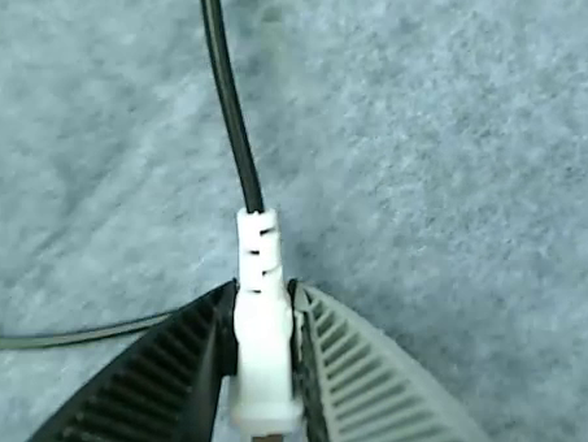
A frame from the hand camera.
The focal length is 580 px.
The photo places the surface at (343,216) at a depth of 0.127m.
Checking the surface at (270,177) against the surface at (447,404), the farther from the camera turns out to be the surface at (270,177).
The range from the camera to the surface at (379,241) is 0.130m.
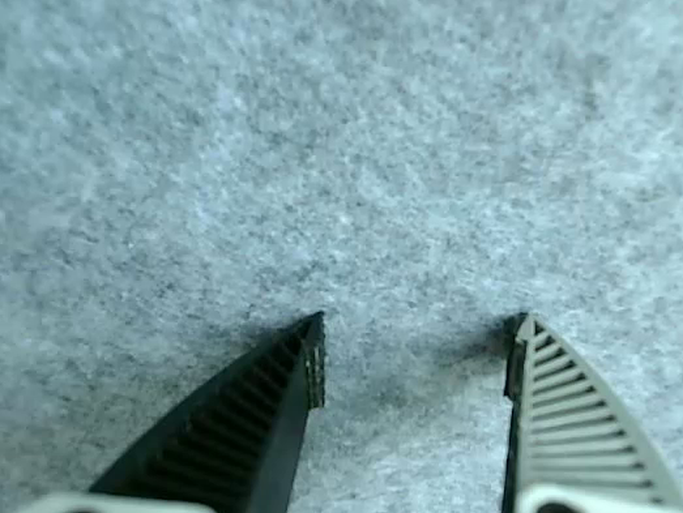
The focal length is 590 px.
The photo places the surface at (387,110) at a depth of 0.113m.
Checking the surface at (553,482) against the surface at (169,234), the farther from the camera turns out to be the surface at (169,234).
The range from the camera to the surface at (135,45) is 0.109m.
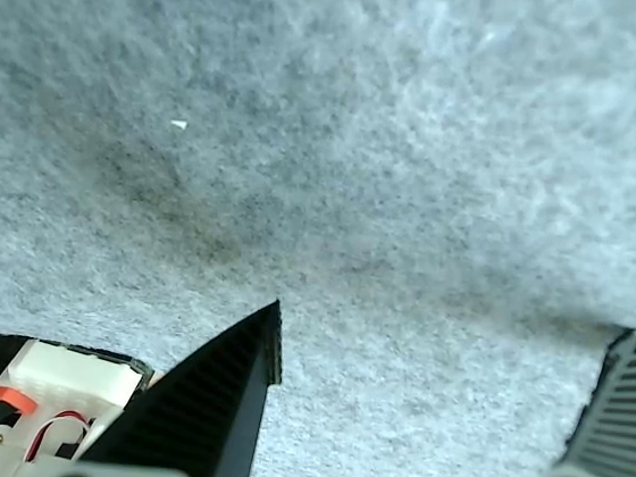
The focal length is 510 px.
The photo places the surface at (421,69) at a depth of 0.079m.
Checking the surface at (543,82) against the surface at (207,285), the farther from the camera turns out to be the surface at (207,285).
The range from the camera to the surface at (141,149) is 0.113m.
